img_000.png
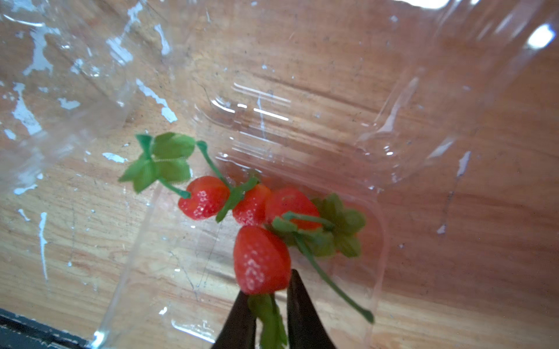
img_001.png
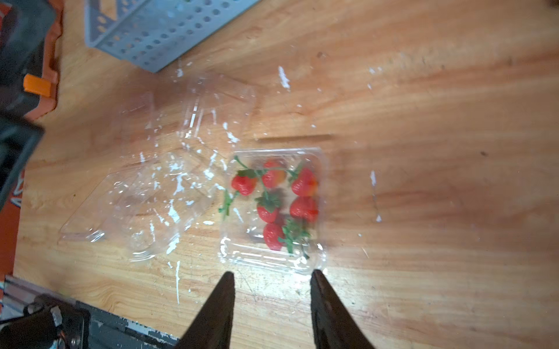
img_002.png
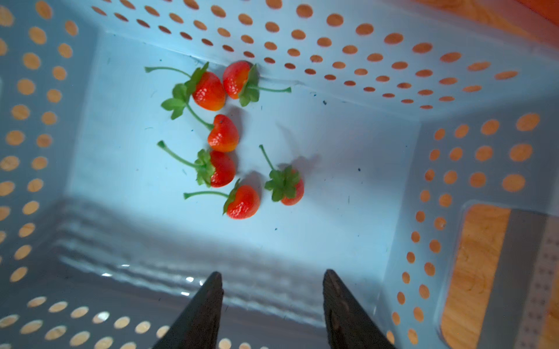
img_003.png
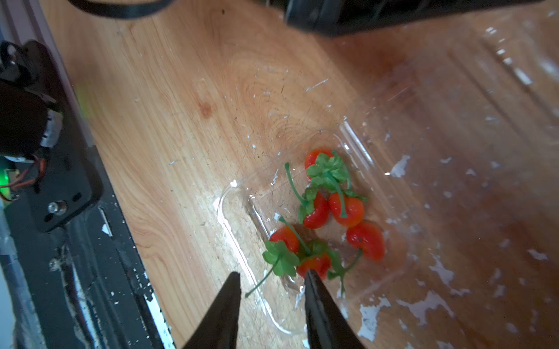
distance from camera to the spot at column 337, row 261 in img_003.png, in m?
From the look of it, the spot at column 337, row 261 in img_003.png is 0.149 m from the camera.
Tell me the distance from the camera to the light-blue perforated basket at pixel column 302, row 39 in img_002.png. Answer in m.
Looking through the camera, the light-blue perforated basket at pixel column 302, row 39 in img_002.png is about 0.112 m away.
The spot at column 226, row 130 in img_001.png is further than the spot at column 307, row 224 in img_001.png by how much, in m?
The extra depth of the spot at column 226, row 130 in img_001.png over the spot at column 307, row 224 in img_001.png is 0.049 m.
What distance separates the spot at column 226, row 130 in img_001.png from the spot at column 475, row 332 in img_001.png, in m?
The straight-line distance between the spot at column 226, row 130 in img_001.png and the spot at column 475, row 332 in img_001.png is 0.275 m.
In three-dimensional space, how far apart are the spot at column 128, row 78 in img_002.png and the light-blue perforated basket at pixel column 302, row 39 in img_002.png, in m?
The spot at column 128, row 78 in img_002.png and the light-blue perforated basket at pixel column 302, row 39 in img_002.png sit about 0.140 m from each other.
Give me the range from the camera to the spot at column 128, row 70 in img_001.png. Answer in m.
The z-distance from the camera to the spot at column 128, row 70 in img_001.png is 0.335 m.
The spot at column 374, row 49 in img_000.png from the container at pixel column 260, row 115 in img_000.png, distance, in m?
The spot at column 374, row 49 in img_000.png and the container at pixel column 260, row 115 in img_000.png are 0.063 m apart.
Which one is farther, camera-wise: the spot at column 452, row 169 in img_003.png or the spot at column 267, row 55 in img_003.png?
Of the spot at column 452, row 169 in img_003.png and the spot at column 267, row 55 in img_003.png, the one farther from the camera is the spot at column 267, row 55 in img_003.png.
